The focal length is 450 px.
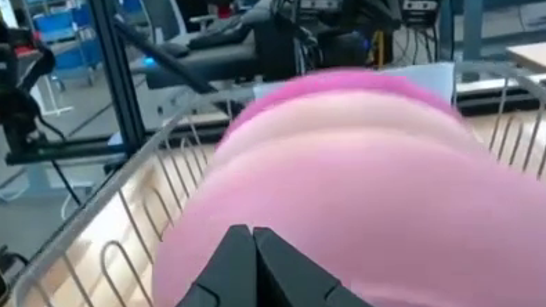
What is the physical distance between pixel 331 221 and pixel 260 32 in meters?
0.966

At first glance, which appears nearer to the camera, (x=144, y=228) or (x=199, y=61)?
(x=144, y=228)

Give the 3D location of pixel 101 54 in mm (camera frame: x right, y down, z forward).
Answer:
(-296, -170, 746)

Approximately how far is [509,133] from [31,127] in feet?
2.698

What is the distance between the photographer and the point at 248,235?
0.322 feet

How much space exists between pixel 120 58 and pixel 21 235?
1912 mm

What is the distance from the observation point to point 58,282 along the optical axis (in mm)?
448

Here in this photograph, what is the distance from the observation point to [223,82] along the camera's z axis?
3.733 feet

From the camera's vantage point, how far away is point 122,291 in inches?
16.55

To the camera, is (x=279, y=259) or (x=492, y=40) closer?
(x=279, y=259)

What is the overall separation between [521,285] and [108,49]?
0.727m

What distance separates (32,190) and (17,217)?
1.202 feet

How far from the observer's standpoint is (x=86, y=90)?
16.755 feet

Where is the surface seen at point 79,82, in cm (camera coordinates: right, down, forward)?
(-246.8, -91.0, 547.6)

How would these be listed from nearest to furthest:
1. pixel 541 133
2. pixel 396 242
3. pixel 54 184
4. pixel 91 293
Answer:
1. pixel 396 242
2. pixel 91 293
3. pixel 541 133
4. pixel 54 184

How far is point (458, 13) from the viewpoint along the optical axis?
9.412ft

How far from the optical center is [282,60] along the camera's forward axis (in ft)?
3.542

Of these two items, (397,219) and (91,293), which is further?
(91,293)

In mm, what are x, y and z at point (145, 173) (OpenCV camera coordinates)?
(-205, 32, 701)

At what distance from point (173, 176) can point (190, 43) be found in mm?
669

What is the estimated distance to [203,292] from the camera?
0.228ft

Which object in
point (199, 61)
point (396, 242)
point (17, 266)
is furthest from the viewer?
point (17, 266)

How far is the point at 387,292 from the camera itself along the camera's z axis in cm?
14.2
